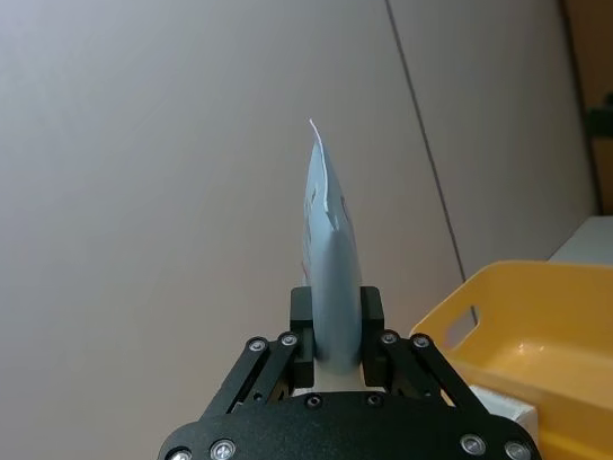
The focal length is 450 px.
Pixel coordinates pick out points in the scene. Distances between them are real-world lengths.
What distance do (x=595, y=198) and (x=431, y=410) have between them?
0.922 meters

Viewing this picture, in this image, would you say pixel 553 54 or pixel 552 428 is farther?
pixel 553 54

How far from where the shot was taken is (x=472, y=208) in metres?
0.631

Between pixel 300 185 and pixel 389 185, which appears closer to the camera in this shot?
pixel 300 185

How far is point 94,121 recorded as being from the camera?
34.6cm

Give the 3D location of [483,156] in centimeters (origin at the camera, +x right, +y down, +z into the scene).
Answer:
(26.2, -10.9, 64.1)

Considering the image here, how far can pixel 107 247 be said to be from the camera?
354 mm

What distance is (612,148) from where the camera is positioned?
785 mm

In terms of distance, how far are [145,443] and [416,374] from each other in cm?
31.3

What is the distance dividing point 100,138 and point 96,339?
157 millimetres

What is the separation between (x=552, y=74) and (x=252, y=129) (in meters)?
0.602

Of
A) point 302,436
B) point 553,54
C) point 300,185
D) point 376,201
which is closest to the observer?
point 302,436

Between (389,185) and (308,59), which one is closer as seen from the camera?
(308,59)

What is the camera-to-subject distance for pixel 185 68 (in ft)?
1.269

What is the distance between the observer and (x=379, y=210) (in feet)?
1.723

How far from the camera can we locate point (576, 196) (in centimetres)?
80.9

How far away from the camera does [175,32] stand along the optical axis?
38.1cm

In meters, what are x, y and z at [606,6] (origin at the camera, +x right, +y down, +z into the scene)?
(0.488, -0.363, 0.688)

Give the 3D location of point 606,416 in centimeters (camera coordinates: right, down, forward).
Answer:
(21.2, 13.2, 30.8)

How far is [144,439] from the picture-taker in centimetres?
37.3

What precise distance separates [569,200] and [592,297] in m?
0.371

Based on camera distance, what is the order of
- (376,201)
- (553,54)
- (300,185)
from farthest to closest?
(553,54) → (376,201) → (300,185)

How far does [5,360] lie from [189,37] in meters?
0.291
